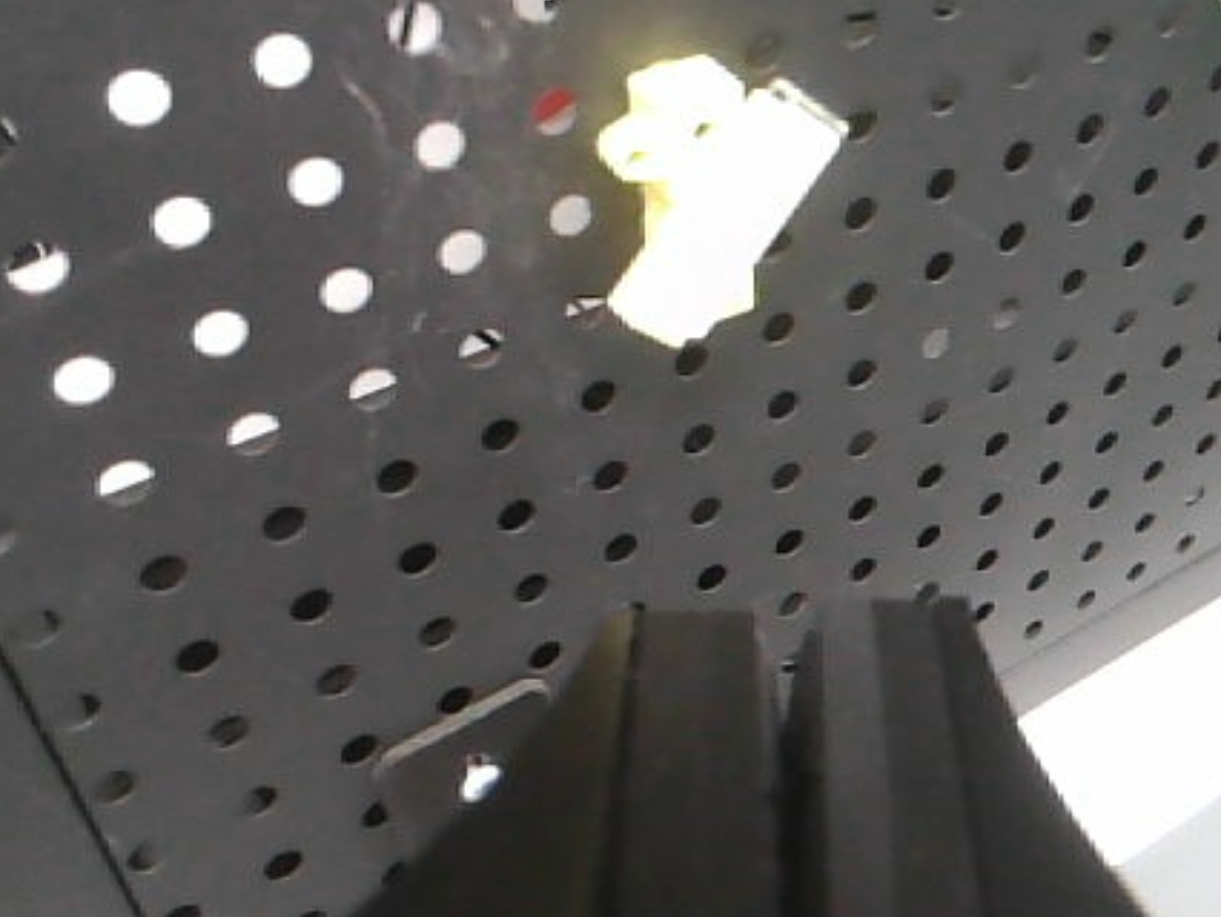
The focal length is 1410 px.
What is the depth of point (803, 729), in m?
0.092
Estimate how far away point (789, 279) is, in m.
0.223
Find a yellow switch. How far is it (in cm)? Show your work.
Position in the image: (723, 159)
Edges: (622, 319), (746, 90)
Size in pixels = √((746 − 622)² + (319 − 90)²) = 260 px
Actual size ≈ 3.6 cm
Distance from the camera = focal length × actual size ÷ size in pixels = 1410 × 3.6 ÷ 260 = 19.5 cm
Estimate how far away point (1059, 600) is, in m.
0.315
